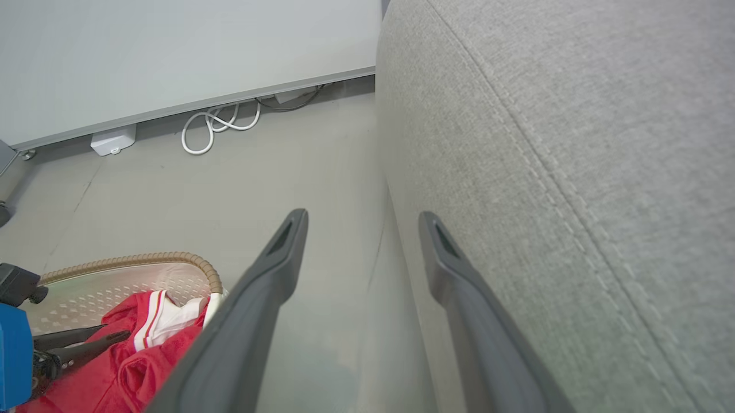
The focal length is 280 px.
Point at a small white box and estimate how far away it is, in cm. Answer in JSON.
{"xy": [113, 140], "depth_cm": 67.5}
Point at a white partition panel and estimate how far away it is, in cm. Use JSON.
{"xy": [172, 51], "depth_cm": 54.7}
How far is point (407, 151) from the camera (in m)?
0.23
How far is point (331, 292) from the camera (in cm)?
43.6
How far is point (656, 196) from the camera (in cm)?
8.9
